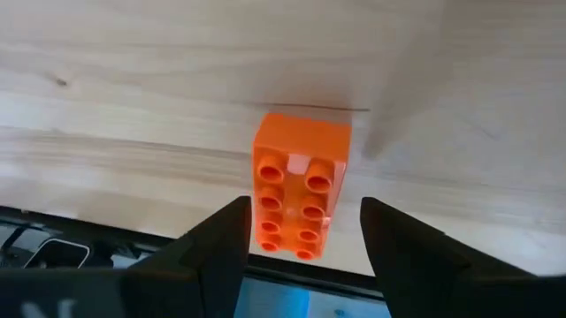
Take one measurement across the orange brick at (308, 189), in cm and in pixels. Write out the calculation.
True size ~ 3.1 cm
Opposite edges: (253, 181), (338, 194)
Size in the image = sqrt((338 - 253)**2 + (194 - 181)**2) = 86 px
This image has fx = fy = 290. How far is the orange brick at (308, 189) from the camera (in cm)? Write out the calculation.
Distance = focal length * true size / size in the image = 290 * 3.1 / 86 = 10.5 cm
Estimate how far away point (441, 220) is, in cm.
12.5
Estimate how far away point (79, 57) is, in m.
0.111
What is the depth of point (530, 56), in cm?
7.5
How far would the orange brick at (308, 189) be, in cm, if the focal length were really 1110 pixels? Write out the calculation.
Distance = focal length * true size / size in the image = 1110 * 3.1 / 86 = 40.0 cm
